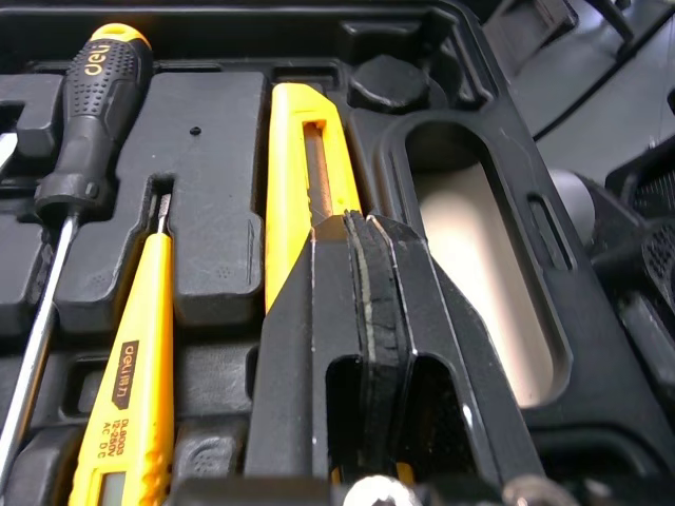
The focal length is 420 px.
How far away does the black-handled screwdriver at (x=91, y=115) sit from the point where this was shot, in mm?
136
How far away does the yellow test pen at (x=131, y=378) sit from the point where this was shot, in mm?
85
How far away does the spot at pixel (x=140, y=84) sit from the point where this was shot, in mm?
149
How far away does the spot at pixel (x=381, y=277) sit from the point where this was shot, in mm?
66
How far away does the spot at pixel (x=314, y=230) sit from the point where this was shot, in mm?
84
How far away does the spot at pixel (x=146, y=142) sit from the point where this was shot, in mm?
130
